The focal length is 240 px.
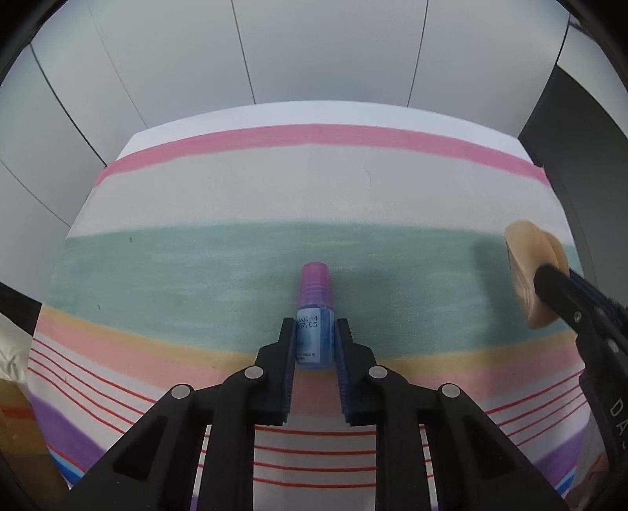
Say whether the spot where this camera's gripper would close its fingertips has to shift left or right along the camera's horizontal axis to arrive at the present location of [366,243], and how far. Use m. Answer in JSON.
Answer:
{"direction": "right", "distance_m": 0.034}

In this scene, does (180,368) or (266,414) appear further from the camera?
(180,368)

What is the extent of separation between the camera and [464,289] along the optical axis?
0.131 meters

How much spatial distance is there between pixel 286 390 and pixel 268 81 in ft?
2.443

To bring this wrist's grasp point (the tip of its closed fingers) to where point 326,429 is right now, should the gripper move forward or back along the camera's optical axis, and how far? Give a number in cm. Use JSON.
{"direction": "back", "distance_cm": 2.4}

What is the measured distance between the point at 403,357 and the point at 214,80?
80.2cm

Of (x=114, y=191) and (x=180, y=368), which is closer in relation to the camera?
(x=180, y=368)

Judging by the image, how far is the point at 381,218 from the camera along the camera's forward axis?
153 millimetres

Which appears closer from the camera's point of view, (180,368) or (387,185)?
(180,368)

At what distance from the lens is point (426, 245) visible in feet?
0.471

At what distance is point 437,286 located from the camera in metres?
0.133

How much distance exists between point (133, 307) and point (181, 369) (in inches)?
2.41

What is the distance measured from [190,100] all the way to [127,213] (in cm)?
68.3

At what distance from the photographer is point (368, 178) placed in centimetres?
16.6

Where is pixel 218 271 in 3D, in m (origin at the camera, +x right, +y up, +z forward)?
(-0.059, -0.003, 0.144)

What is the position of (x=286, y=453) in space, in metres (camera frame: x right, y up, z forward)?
(-0.014, -0.101, 0.101)

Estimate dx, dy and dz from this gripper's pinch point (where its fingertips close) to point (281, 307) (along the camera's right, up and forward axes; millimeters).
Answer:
(-17, 11, 3)

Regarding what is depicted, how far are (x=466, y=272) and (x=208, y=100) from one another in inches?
32.49

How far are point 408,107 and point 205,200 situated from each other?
68.3 centimetres

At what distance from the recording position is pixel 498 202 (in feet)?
0.512

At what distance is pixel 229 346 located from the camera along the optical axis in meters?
0.126

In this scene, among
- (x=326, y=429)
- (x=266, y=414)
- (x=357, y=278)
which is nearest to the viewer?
(x=266, y=414)

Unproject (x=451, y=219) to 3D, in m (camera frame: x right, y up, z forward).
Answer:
(0.100, 0.034, 0.151)

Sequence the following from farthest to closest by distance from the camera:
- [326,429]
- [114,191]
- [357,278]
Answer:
[114,191]
[357,278]
[326,429]

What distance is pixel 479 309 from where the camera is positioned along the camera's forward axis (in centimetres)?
12.5

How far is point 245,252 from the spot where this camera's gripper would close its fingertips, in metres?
0.063

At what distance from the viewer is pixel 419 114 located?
0.665 ft
